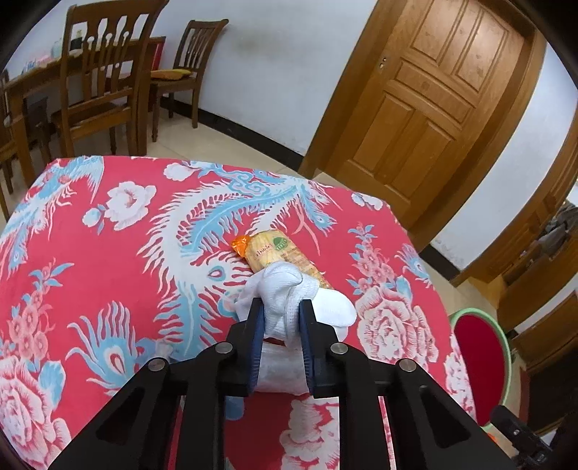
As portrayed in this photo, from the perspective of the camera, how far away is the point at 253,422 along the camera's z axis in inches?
4.35

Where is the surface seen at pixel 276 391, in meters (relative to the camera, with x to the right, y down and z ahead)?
(-0.005, 0.090, 0.119)

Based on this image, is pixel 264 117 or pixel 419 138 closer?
pixel 419 138

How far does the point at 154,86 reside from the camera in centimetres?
92.5

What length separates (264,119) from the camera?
1.32m

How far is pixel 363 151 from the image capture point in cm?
133.2

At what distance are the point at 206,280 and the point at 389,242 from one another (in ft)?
0.80

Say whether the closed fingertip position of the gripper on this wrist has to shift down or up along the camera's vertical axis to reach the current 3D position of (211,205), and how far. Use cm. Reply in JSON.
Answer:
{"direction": "up", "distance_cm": 7.8}

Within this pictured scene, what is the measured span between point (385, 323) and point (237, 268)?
15.2 cm

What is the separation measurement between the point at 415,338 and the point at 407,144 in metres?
1.38

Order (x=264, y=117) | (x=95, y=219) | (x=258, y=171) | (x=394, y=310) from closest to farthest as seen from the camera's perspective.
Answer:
(x=95, y=219)
(x=394, y=310)
(x=258, y=171)
(x=264, y=117)

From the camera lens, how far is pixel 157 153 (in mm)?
1148

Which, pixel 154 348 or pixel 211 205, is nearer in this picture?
pixel 154 348

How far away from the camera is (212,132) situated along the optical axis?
148.9cm

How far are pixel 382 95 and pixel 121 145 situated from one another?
1.73 metres

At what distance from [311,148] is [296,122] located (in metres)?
0.20

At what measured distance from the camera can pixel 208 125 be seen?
1539mm

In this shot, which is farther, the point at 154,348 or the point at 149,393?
the point at 154,348

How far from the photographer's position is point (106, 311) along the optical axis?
12.0 cm

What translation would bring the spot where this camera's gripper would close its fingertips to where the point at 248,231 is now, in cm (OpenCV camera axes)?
(-3.5, -5.0, 8.5)

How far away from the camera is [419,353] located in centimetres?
18.3

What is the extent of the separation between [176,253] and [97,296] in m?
0.08

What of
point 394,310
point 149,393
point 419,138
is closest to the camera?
point 149,393

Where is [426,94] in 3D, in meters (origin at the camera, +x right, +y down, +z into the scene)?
(0.850, -0.915, 0.896)

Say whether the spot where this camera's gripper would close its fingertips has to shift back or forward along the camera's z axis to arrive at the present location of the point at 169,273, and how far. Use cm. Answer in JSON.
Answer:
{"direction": "forward", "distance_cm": 3.0}

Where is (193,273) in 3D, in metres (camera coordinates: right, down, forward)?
(-0.073, 0.021, 0.167)

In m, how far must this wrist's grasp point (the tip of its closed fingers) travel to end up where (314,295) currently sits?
0.02
